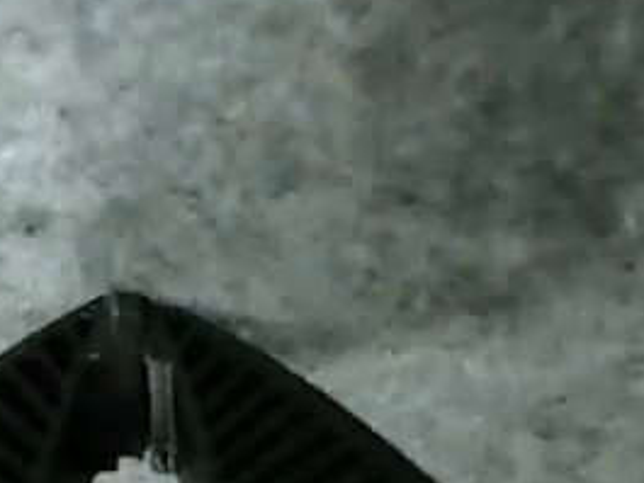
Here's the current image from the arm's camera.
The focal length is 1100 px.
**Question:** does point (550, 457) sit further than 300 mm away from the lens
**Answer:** no

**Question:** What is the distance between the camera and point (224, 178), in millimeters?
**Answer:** 105 mm

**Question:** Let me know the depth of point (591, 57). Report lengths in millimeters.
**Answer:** 101 mm

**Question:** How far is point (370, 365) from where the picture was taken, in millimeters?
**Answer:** 124 mm

